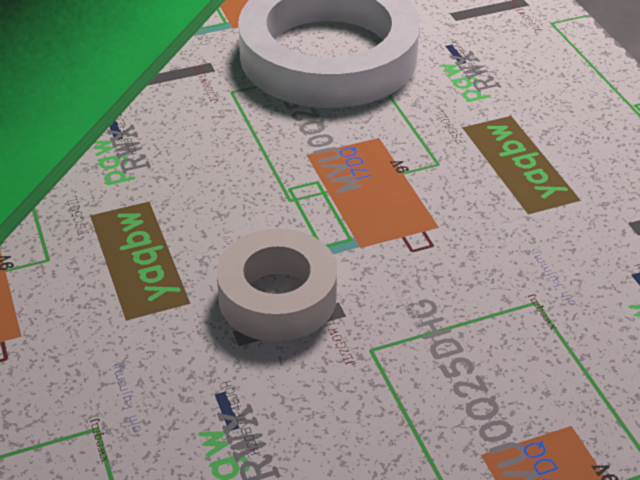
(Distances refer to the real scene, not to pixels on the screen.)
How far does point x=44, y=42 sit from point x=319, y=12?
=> Close to 17.3 cm.
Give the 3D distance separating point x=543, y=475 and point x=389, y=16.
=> Roughly 32.3 cm.
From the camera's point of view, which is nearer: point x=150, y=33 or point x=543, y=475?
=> Point x=543, y=475 sits closer.
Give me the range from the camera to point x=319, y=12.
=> It's roughly 71.7 cm from the lens.
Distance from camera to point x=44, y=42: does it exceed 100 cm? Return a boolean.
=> false
